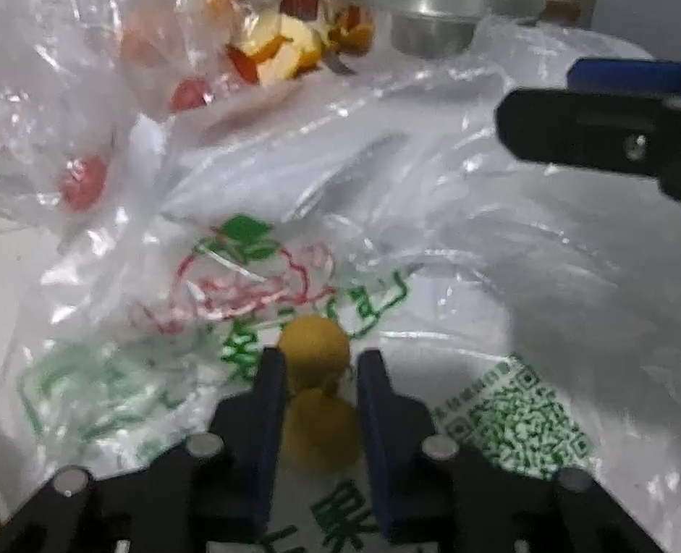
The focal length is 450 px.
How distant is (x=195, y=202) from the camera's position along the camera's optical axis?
135 millimetres

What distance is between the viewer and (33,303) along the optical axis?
127mm

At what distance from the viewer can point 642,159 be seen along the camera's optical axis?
0.07m

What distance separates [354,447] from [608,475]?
9.2 cm

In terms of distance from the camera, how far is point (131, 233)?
0.435ft

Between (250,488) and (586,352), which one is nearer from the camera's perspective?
(250,488)

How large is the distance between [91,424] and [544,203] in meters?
0.19

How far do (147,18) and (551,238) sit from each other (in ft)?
0.72

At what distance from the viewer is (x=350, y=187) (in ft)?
0.51

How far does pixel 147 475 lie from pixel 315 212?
0.10 meters

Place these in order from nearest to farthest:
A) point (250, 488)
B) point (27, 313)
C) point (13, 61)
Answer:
point (250, 488) < point (27, 313) < point (13, 61)

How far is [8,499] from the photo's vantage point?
0.10 meters

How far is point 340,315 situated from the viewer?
0.17 meters

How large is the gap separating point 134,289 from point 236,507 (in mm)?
93

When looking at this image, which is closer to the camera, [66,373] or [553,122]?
[553,122]

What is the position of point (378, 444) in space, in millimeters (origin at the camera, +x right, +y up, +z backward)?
(8, -34, -87)

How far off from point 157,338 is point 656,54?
57.4 centimetres

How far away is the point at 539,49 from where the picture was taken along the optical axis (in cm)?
14.5

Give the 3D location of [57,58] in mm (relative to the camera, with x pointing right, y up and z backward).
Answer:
(-129, 99, -155)

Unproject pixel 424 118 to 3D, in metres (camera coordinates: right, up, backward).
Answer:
(0.030, 0.055, -0.145)

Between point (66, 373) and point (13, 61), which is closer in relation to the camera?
point (66, 373)

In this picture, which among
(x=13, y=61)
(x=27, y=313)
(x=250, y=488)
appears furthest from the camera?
(x=13, y=61)

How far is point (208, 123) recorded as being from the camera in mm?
127
